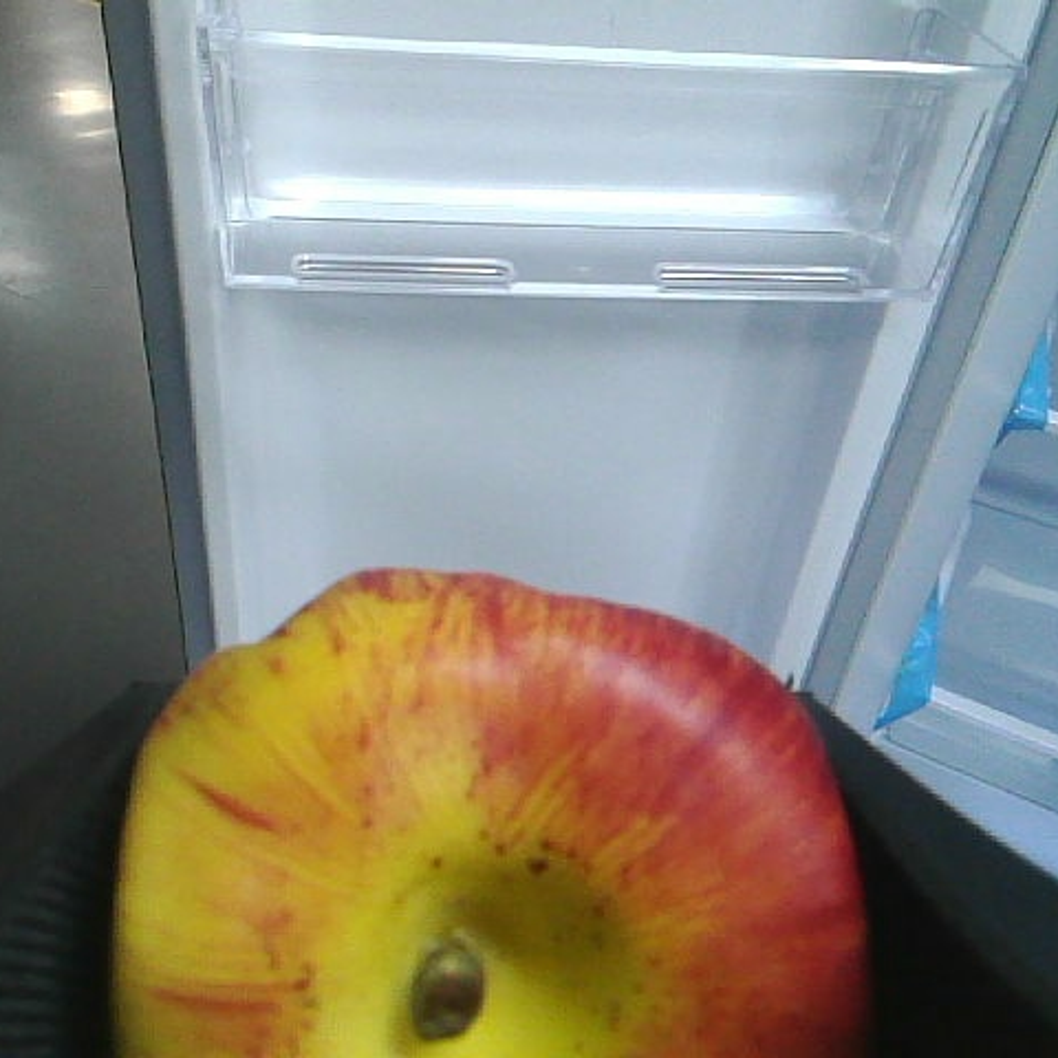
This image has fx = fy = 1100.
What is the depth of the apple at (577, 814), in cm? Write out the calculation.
Real size ≈ 5.7 cm
Opposite edges: (128, 814), (843, 814)
Size in the image = 843 - 128 = 715 px
Depth = focal length × real size / size in the image = 1100 × 5.7 / 715 = 8.8 cm
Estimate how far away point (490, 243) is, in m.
0.425
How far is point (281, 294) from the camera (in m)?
0.472
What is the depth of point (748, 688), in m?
0.094
